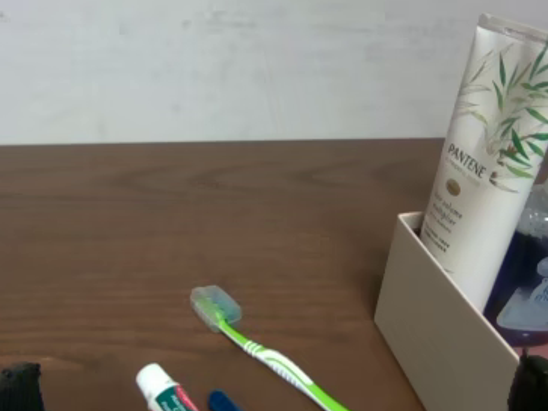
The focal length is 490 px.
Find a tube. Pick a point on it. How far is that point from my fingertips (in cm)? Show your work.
Where the fingertips would meet: at (263, 385), depth ≈ 9.5 cm
Tube: at (524, 61), depth ≈ 22.8 cm
Forward = object depth - fingertip depth = 22.8 - 9.5 = 13.3 cm
Right of the fingertips ≈ 12.1 cm
Down from the fingertips ≈ -10.4 cm
Straight-line distance = sqrt(forward^2 + right^2 + down^2) = sqrt(13.3^2 + 12.1^2 + (-10.4)^2) = 20.8 cm
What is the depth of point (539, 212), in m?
0.292
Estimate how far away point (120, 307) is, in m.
0.357
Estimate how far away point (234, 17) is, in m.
0.549
